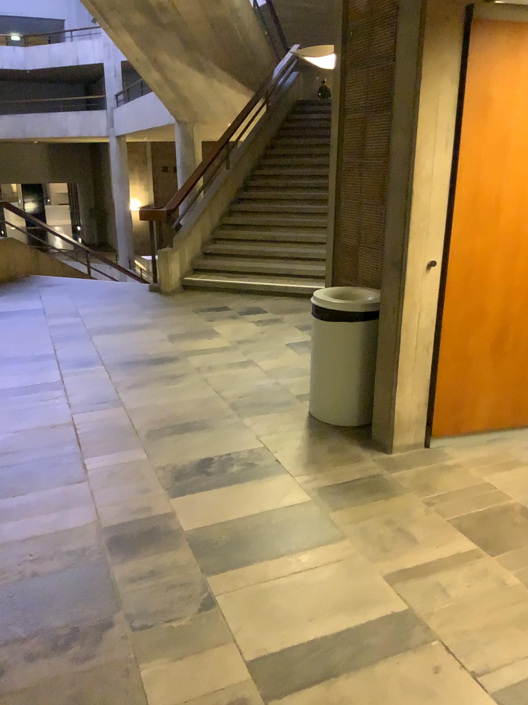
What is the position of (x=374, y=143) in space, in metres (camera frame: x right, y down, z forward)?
(0.66, -1.20, 3.48)

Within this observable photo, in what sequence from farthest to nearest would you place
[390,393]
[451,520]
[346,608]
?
[390,393] > [451,520] > [346,608]

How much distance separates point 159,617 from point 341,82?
3072mm

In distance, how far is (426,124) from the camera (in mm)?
2625

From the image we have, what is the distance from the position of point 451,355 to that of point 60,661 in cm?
219

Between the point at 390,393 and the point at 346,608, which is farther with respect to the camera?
the point at 390,393

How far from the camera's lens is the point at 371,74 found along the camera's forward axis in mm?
3393

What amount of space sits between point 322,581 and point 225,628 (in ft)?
1.33

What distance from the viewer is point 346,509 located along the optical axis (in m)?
2.56

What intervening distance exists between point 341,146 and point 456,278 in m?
1.27

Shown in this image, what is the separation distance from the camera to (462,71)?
258cm

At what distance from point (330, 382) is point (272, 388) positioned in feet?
2.32

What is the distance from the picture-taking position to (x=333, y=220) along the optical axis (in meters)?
3.78

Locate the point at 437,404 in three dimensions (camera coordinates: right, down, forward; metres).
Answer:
(0.92, 0.32, 3.08)

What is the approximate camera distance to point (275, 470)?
2.87 metres

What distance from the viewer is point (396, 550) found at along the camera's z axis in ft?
7.48

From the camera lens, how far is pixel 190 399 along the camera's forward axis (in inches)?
146

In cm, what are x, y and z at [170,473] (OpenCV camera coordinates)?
(-45, 62, 283)

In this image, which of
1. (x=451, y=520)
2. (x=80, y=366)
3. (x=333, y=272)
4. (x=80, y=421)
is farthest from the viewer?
(x=80, y=366)

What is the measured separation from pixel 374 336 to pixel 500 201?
0.90 m

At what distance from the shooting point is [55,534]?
2363mm

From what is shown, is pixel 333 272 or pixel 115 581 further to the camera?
pixel 333 272
